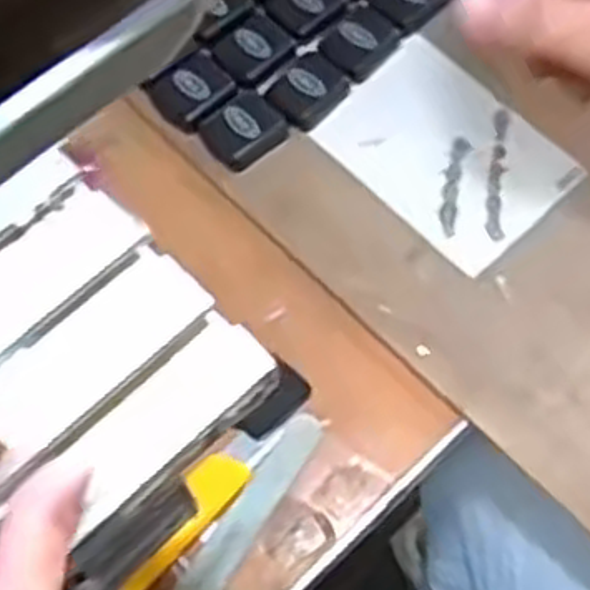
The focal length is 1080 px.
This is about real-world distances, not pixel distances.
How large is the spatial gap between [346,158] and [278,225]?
0.058 m

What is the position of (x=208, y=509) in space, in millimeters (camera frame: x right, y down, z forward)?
(-43, 108, 550)

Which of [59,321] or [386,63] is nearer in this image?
[59,321]

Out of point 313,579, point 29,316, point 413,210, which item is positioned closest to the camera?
point 29,316

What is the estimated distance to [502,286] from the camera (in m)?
0.593

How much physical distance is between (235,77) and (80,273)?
0.299 m

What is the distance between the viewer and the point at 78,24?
16.6 cm

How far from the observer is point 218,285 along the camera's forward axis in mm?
607

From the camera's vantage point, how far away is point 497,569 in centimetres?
65.2

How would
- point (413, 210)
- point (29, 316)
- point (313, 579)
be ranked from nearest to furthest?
point (29, 316)
point (313, 579)
point (413, 210)

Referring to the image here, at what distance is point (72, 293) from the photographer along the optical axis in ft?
1.226

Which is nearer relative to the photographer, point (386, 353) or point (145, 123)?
point (386, 353)

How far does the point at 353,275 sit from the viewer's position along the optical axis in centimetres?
60.7

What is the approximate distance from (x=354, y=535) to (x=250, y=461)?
66 mm

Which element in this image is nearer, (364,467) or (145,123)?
(364,467)

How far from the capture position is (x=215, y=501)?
551 millimetres

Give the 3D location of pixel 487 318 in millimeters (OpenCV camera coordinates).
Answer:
(106, 13, 587)

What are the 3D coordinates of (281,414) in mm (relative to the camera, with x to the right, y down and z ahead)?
(-7, 63, 574)

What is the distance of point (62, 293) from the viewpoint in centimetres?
37.3

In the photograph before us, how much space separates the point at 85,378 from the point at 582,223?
0.351 metres

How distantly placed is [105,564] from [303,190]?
0.294 meters

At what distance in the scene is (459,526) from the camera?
682mm

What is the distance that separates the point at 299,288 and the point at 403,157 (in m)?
0.102
